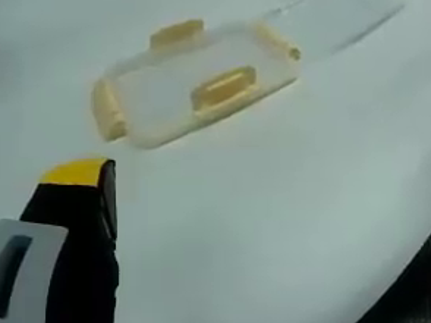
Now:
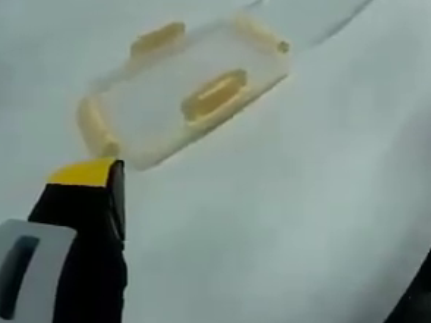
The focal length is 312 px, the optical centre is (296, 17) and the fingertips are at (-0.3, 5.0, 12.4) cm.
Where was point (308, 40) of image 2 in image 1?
[322, 49]
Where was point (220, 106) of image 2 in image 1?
[227, 99]
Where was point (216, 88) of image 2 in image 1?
[224, 82]
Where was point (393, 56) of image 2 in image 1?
[406, 70]
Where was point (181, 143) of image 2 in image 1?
[187, 129]
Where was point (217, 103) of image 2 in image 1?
[225, 96]
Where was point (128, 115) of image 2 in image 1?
[140, 99]
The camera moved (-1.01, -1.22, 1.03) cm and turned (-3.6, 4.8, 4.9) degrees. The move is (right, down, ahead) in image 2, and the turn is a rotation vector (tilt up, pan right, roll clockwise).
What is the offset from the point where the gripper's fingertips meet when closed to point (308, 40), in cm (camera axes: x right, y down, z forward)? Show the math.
In image 1: (322, 49)
Lens distortion: small
Corrected for the turn = (322, 49) rotated by (3.6, -4.8, -4.9) degrees = (298, 28)
Disparity in y = 28 - 40 = -12 px
Pixels from centre = 28 - 17 = 11 px
Depth = (focal length * move down - pixels from centre * move ahead) / disparity = (312 * (-1.22) - 11 * 1.03) / (-12) = (-380.64 - 11.33) / (-12) = -391.97 / (-12) = 32.7 cm
Right of the camera = (x - centre x) * depth / focal length = (308 - 296) * 32.7 / 312 = 1.3 cm
Down from the camera = (y - centre y) * depth / focal length = (40 - 17) * 32.7 / 312 = 2.4 cm
Offset = (right, down, depth) - fingertips = (1.3, 2.4, 32.7) - (-0.3, 5.0, 12.4) = (1.6, -2.6, 20.3) cm
Would closing now pinch that exact spot? no
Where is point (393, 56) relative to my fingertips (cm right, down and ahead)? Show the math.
In image 1: (406, 70)
Lens distortion: too large to triangulate
Depth: about 30.9 cm
Right of the camera: about 10.0 cm
Down from the camera: about 4.0 cm
Offset = (right, down, depth) - fingertips = (10.0, 4.0, 30.9) - (-0.3, 5.0, 12.4) = (10.3, -1.0, 18.5) cm
Would closing now pinch that exact spot? no
